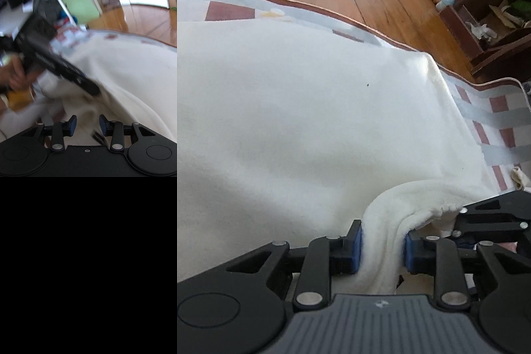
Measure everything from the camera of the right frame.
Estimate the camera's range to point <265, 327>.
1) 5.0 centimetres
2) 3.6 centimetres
1
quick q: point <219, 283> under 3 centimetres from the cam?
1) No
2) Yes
1
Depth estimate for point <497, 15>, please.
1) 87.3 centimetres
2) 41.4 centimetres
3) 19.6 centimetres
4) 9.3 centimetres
1
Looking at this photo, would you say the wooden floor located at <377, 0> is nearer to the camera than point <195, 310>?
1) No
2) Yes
1
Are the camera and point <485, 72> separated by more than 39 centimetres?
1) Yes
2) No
1
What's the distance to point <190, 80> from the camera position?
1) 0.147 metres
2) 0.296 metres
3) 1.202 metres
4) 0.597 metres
1
